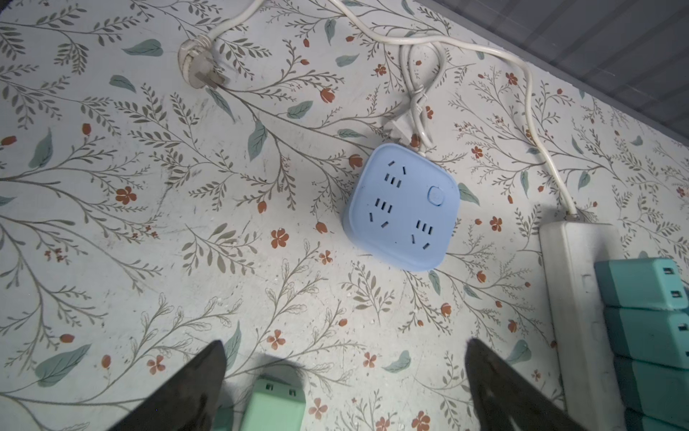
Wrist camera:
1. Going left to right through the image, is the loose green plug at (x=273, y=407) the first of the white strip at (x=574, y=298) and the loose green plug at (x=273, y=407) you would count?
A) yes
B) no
A
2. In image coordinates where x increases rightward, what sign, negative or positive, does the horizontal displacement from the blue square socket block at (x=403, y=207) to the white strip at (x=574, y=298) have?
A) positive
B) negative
A
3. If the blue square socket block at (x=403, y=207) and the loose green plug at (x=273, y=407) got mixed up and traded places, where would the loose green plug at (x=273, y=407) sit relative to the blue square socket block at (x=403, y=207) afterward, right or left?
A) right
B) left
A
